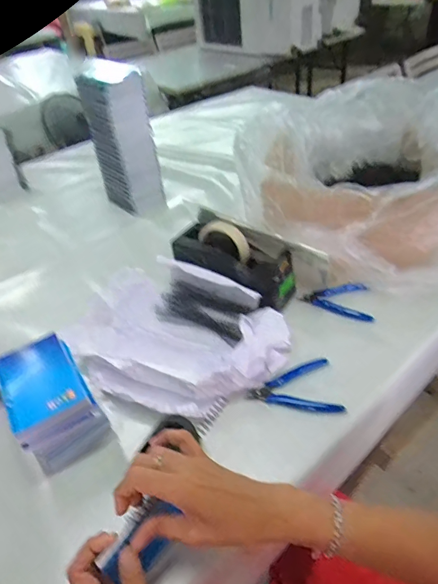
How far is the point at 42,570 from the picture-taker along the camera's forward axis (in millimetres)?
407

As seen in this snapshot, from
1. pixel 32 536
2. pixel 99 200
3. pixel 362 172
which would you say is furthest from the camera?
pixel 99 200

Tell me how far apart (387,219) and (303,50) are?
7.186 ft

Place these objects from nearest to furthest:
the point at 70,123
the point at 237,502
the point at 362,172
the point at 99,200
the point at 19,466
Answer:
the point at 237,502, the point at 19,466, the point at 362,172, the point at 99,200, the point at 70,123

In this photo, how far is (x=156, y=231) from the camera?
35.86 inches

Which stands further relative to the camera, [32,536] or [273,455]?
[273,455]

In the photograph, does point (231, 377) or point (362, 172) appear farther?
point (362, 172)

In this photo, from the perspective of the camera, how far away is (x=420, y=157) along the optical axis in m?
0.701

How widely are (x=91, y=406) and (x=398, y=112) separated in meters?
0.688

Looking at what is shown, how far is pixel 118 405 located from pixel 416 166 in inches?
25.10

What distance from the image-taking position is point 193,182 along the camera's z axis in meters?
1.018

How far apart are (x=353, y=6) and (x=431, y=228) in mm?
2341

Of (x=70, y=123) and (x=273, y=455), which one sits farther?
(x=70, y=123)

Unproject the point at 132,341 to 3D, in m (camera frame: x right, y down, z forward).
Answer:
(-0.129, 0.074, 0.612)

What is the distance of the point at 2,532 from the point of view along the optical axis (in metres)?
0.439

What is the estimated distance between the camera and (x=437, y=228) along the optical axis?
558mm

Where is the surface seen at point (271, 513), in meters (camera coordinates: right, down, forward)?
(0.044, 0.187, 0.346)

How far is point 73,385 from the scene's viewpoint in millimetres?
477

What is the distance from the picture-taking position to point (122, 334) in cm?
62.7

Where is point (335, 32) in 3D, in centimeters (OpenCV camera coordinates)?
(69.9, -155.4, 244.9)

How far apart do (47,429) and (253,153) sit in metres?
0.492

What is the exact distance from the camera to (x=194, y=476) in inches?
13.91

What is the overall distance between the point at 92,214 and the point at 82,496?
0.714 metres
